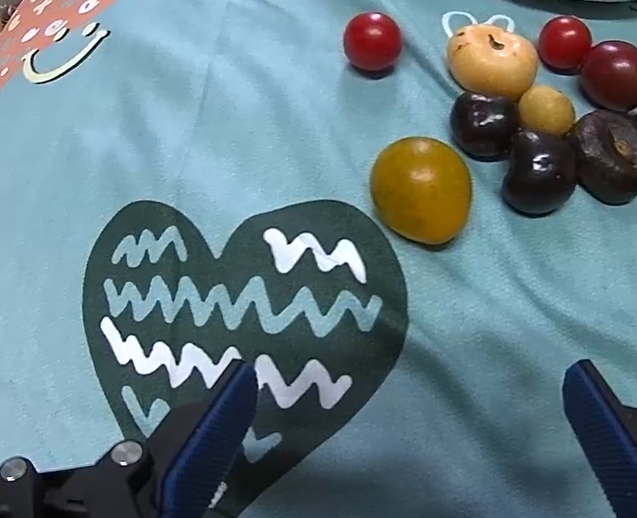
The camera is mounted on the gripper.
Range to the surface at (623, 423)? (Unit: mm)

73

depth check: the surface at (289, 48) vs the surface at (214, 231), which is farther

surface at (289, 48)

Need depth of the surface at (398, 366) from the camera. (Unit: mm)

154

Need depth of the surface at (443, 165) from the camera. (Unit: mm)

152

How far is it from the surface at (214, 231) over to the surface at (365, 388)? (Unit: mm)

88

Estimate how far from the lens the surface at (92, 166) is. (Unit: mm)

209

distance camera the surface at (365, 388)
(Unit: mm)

153

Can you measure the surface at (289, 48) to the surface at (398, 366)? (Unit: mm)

177

